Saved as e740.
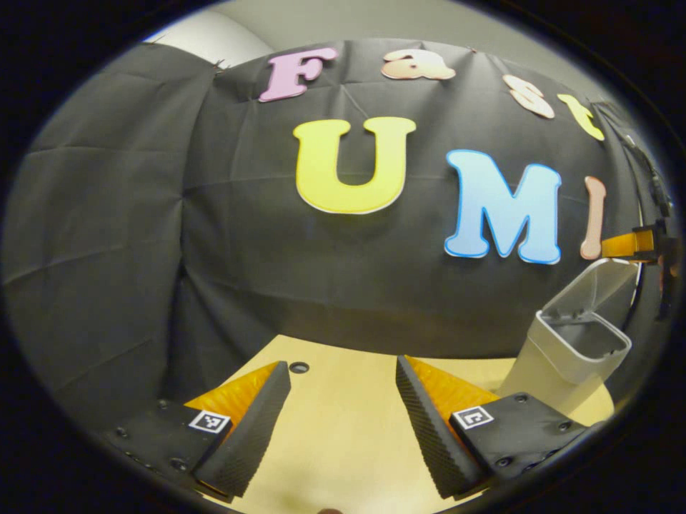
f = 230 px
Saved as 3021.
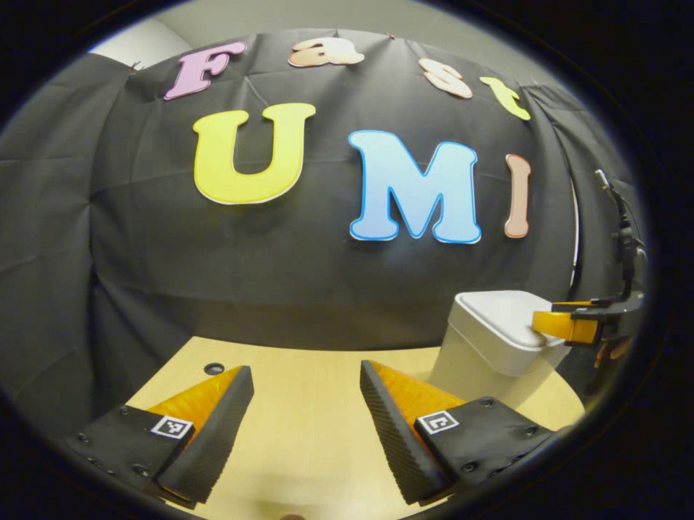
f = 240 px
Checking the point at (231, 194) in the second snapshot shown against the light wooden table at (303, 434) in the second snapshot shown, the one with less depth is the light wooden table at (303, 434) in the second snapshot shown.
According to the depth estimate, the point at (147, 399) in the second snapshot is 273 mm from the camera.
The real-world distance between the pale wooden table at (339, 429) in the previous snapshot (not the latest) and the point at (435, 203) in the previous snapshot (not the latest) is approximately 665 mm.
